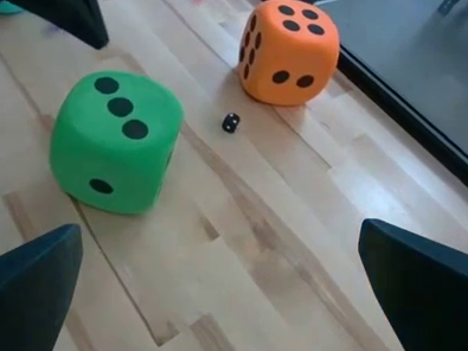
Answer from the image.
Operator: Is the claw currently positioned left of the orange die @ (x=290, y=49)?
Robot: yes
Operator: To get to the orange die @ (x=290, y=49), which way along the depth axis does the green die @ (x=115, y=144) move, closer to the camera or farther from it?
Robot: farther
Operator: In this view, is the green die @ (x=115, y=144) located to the right of the fingertips?
Robot: no
Operator: In which vertical direction, as seen in the image, should the gripper move to get farther from the orange die @ (x=290, y=49)?
Robot: down
